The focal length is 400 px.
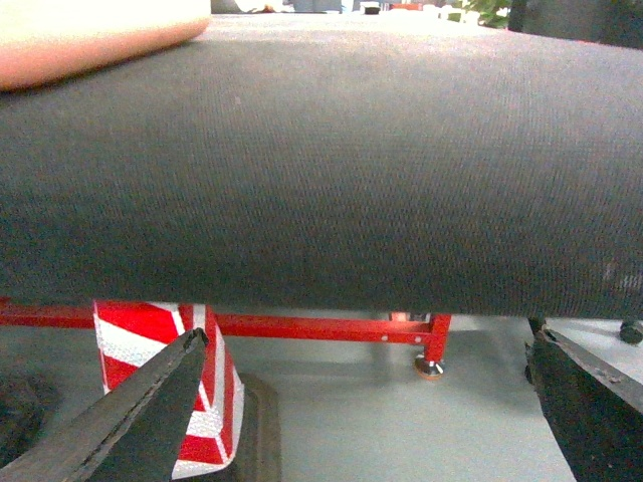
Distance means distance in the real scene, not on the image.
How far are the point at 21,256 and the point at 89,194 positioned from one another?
3.7cm

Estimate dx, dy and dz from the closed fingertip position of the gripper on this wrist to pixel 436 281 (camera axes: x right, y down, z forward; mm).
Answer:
(31, -11, 47)

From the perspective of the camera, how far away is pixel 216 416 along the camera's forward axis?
27.48 inches

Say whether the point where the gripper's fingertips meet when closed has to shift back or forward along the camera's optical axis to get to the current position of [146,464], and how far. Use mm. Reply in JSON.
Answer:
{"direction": "back", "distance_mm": 23}

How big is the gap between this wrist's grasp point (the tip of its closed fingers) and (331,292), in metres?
0.055

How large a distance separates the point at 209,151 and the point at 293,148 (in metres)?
0.032

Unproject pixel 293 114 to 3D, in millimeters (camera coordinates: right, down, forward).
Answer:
(-14, -57, 170)

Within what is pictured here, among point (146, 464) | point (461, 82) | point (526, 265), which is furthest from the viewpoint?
point (461, 82)

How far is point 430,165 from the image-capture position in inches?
5.86

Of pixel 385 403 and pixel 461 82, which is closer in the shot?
pixel 461 82

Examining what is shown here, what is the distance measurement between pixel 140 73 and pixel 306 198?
14.6 centimetres

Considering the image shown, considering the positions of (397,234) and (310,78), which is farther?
(310,78)

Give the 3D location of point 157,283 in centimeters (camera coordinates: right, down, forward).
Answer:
(-6.7, 1.3, 15.7)

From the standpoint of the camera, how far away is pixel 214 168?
5.93 inches

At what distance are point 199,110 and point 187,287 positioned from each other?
77mm

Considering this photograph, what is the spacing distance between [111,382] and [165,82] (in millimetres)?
567

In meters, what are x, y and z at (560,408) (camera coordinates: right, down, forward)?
(0.052, 0.036, 0.089)

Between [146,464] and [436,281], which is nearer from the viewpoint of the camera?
[146,464]

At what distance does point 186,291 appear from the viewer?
15.8 cm

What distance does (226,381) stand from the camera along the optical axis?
0.770 metres

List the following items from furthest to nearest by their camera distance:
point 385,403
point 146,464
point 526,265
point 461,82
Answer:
1. point 385,403
2. point 461,82
3. point 526,265
4. point 146,464

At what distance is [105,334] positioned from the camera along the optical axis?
0.586 meters

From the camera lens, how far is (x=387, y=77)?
0.224 m

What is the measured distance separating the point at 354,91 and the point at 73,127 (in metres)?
0.126

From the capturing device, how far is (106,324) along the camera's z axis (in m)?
0.580

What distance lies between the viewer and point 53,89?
0.638ft

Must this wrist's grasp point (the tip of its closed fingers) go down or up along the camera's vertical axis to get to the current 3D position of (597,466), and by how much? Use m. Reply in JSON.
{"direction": "down", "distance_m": 0.020}
